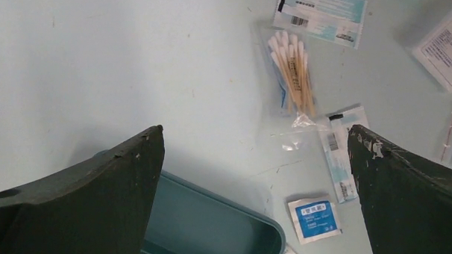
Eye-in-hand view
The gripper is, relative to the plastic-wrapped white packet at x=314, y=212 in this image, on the left.
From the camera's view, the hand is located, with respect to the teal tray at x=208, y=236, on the right.
